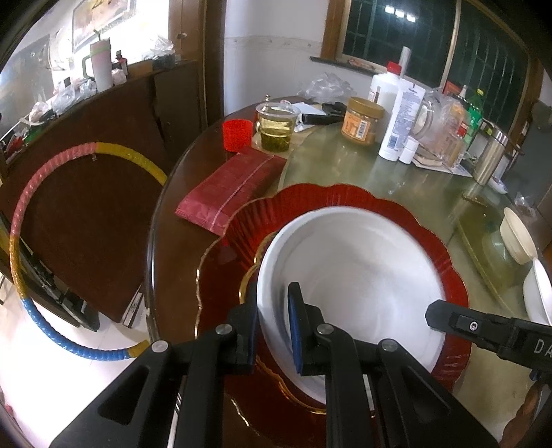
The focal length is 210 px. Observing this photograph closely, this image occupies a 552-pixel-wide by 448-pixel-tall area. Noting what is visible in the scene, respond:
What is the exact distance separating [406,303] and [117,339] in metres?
1.132

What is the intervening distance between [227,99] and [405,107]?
170.7 centimetres

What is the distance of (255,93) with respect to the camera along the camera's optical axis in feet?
4.751

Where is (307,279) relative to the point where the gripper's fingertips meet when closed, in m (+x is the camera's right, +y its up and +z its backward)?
(0.023, 0.004, -0.009)

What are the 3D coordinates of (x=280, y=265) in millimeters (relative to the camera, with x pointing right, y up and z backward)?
(4, -18, -117)

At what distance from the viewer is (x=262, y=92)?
1.426 metres

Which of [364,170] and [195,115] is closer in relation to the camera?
[364,170]

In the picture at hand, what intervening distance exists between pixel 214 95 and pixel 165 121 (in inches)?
22.98

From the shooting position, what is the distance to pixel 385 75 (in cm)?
28.7

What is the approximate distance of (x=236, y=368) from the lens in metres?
0.067

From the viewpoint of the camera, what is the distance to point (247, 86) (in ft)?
4.649

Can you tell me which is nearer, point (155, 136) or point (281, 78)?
point (155, 136)

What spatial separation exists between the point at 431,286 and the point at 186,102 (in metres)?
1.421

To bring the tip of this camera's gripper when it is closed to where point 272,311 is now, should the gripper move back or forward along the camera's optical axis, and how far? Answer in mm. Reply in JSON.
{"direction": "back", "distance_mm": 36}

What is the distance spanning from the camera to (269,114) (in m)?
0.302

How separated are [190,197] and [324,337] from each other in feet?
0.735

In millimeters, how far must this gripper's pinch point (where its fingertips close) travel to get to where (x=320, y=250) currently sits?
42

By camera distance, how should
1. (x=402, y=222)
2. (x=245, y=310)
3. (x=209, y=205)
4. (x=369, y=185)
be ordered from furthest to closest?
(x=369, y=185), (x=209, y=205), (x=402, y=222), (x=245, y=310)

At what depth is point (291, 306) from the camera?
0.318 feet

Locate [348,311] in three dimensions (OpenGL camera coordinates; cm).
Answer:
(5.4, -5.7, -13.9)

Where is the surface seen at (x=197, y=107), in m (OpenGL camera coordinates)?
(-0.509, 0.845, -1.182)

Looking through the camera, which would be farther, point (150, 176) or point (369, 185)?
point (150, 176)

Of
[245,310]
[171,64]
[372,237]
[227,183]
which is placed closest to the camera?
[245,310]

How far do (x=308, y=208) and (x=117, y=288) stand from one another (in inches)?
39.92

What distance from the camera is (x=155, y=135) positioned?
0.912 metres

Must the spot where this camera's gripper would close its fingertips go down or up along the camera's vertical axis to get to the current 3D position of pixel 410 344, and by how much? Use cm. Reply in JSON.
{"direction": "down", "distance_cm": 4.0}

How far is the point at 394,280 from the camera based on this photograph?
0.464ft
